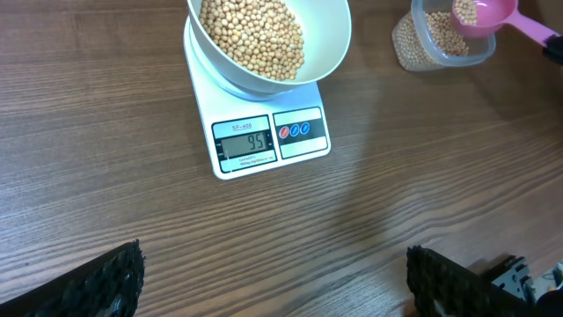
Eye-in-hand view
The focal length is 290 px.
Q: Report the bowl located at column 323, row 18's offset above or below the gripper's aim line in the end effector's frame.
A) up 7.3cm
B) down 7.3cm
A: A
Q: Give me the depth of the bowl located at column 323, row 18.
A) 22.5cm
B) 32.1cm
A: B
Q: Relative to my fingertips, how far to the side is the white scale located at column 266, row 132, in centimeters?
A: left 1.8cm
Q: Looking at the image, does the bowl located at column 323, row 18 sit to the right of the end effector?
A) No
B) Yes
A: B
Q: Exercise: find the lateral displacement from the fingertips to the display.
A) right 3.7cm
B) left 3.7cm
A: B
